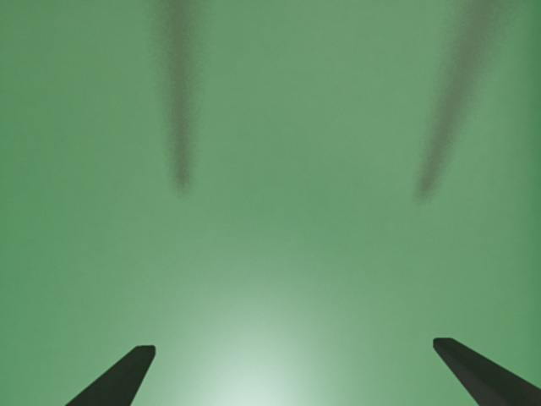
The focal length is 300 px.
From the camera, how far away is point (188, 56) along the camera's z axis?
130mm

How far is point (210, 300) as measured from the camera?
14.5cm

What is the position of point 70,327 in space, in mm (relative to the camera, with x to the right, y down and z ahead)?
(-100, 62, 148)

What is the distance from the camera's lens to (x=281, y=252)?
142 millimetres

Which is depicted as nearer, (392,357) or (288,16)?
(288,16)

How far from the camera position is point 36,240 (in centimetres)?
14.2

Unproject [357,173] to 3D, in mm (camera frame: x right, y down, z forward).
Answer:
(40, -13, 136)

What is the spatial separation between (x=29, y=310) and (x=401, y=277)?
0.184 meters

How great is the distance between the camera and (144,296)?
0.477ft

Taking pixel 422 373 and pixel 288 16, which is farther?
pixel 422 373

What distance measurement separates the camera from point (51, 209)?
0.460 feet

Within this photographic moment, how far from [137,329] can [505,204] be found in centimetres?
18.6

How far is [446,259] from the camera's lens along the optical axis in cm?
14.1

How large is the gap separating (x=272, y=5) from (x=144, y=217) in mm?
111

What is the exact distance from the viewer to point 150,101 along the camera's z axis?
13.3 centimetres
